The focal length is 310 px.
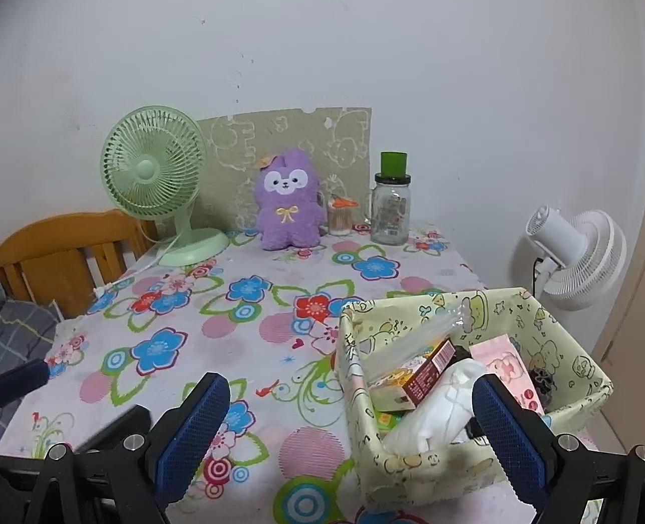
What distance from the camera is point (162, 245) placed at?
64.8cm

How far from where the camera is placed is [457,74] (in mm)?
584

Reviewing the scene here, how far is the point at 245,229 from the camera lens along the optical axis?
2.442ft

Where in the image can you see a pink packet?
(505,360)

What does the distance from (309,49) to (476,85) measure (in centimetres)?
39.9

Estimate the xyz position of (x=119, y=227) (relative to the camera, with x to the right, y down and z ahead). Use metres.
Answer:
(-0.544, -0.103, 0.694)

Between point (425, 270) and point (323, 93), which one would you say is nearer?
point (425, 270)

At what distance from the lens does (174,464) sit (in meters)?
0.065

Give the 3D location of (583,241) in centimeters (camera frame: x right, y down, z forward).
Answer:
(63.0, -6.7, 55.6)

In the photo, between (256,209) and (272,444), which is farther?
(256,209)

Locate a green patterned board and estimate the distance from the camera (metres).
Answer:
(301, 125), 0.652 metres

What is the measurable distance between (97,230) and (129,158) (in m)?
0.389

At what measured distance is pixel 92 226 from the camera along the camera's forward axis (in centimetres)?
68.9

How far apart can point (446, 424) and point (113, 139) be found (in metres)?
0.623

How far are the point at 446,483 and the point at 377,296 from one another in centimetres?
32.3

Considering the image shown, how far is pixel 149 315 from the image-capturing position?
1.416 ft

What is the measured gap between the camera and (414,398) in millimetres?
198

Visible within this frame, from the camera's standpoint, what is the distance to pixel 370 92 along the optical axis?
24.28 inches

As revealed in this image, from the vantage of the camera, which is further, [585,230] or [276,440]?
[585,230]

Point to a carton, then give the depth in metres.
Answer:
(415,373), 0.208 metres
